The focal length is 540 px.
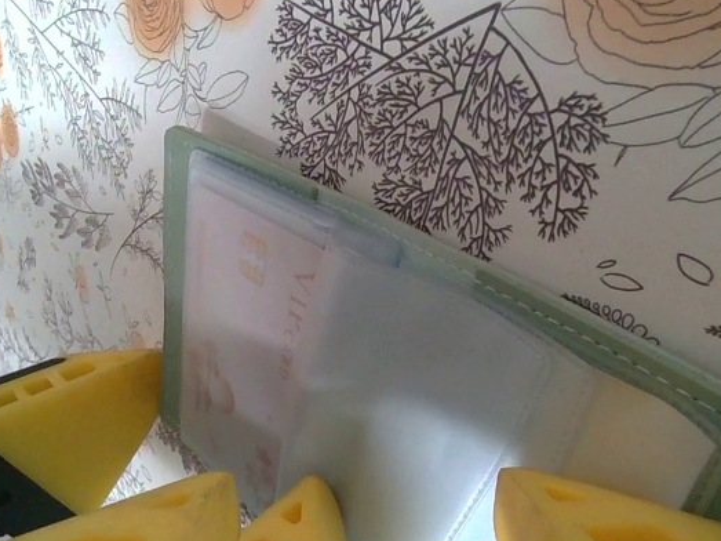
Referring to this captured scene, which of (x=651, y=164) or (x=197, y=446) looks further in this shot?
(x=197, y=446)

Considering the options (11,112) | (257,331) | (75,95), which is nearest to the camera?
(257,331)

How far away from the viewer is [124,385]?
179mm

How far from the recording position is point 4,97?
0.935 feet

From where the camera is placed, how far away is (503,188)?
0.10 metres

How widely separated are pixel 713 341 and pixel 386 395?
2.41 inches

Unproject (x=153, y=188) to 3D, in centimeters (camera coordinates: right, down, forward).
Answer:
(-7.1, -2.8, 18.5)

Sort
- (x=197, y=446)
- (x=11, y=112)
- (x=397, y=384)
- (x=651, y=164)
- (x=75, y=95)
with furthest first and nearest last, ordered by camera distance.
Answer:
(x=11, y=112) → (x=75, y=95) → (x=197, y=446) → (x=397, y=384) → (x=651, y=164)

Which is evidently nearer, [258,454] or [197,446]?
[258,454]

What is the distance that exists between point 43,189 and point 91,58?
0.304ft

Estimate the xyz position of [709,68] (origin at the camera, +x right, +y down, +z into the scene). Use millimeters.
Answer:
(46, -27, 71)

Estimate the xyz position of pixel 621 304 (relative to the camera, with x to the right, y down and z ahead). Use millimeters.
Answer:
(41, 5, 84)

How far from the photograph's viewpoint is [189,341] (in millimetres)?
167

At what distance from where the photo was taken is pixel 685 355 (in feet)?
0.26

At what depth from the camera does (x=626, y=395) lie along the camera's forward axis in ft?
0.27

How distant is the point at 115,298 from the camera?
0.22m

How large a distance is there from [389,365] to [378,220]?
30 millimetres

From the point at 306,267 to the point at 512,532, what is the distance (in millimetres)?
69

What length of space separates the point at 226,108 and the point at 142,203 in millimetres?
64

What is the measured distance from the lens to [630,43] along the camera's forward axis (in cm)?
7.8

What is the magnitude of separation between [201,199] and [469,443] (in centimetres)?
9.6

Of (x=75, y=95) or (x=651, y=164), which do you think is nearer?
(x=651, y=164)

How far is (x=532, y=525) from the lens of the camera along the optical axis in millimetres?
74
